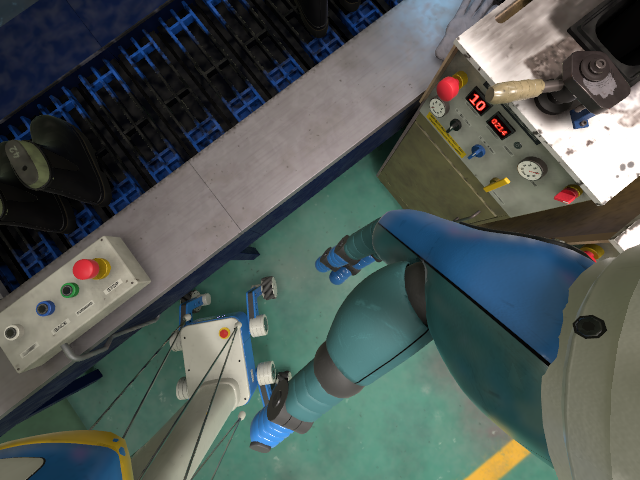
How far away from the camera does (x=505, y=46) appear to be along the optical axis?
0.495 metres

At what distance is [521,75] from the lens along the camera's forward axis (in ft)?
1.608

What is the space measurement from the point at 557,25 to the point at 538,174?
0.930 ft

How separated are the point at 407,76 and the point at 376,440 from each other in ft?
5.284

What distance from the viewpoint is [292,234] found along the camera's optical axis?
1397mm

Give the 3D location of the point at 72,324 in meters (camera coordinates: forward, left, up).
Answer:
(0.607, 0.593, -0.202)

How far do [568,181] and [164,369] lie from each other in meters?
1.771

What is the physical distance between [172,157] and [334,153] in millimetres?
479

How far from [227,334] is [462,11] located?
4.290ft

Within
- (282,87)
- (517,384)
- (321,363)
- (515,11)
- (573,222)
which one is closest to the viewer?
(517,384)

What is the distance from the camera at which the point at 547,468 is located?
4.239ft

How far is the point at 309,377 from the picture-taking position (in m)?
0.102

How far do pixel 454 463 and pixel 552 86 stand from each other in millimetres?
1677

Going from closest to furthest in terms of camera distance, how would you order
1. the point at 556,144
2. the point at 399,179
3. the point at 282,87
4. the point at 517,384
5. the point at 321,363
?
the point at 517,384 → the point at 321,363 → the point at 556,144 → the point at 282,87 → the point at 399,179

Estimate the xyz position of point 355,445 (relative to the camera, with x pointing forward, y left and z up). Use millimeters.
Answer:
(1311, -184, -1062)

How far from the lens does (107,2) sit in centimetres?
73.0

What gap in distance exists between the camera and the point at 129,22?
0.724 metres

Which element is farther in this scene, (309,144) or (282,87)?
(282,87)

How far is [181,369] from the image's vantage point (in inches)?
53.13

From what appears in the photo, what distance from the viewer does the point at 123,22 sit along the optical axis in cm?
72.5

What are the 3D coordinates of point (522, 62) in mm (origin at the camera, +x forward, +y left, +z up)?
(492, -393, 345)

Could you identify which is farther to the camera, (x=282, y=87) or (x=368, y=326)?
(x=282, y=87)

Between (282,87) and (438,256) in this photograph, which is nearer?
(438,256)
